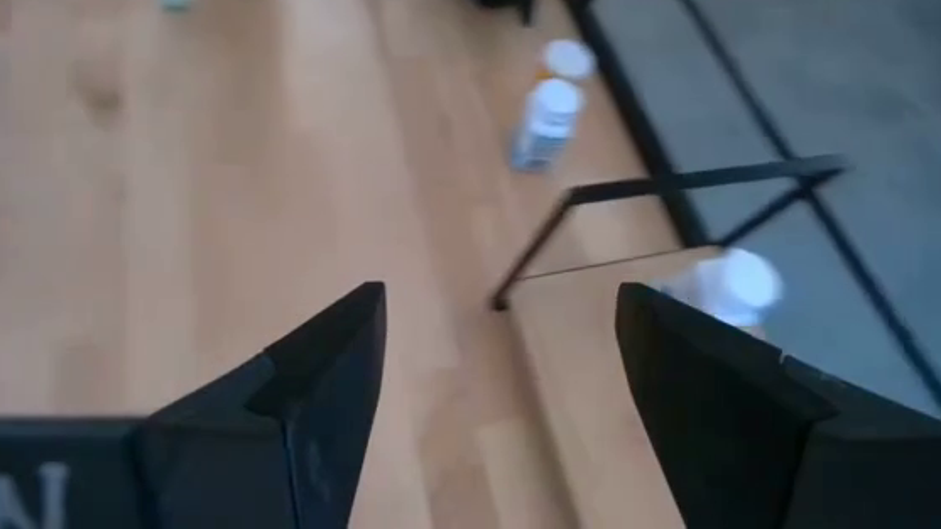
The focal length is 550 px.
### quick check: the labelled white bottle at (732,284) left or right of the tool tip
right

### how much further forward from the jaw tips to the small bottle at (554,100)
approximately 37.6 cm

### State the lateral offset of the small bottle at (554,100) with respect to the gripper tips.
right: 8.4 cm

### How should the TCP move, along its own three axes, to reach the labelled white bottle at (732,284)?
right: 17.8 cm / down: 10.7 cm / forward: 22.2 cm

